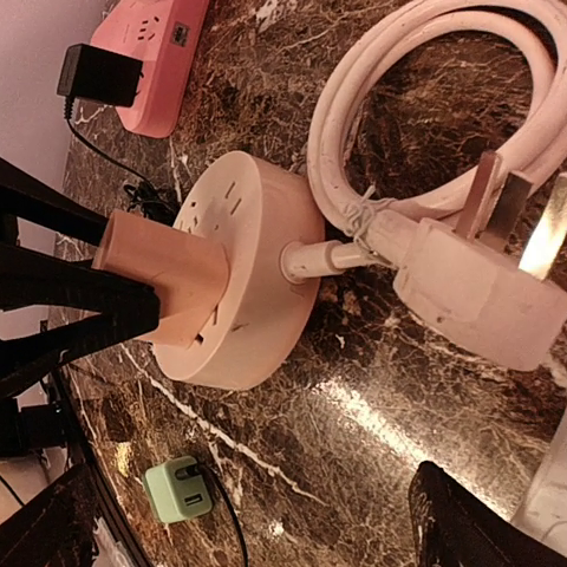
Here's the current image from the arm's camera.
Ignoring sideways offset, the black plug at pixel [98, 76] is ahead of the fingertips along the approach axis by 20 centimeters.
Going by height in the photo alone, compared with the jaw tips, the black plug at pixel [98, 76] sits higher.
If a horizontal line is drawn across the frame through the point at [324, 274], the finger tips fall below it.
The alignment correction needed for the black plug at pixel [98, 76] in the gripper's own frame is 10 centimeters to the left and 11 centimeters up.
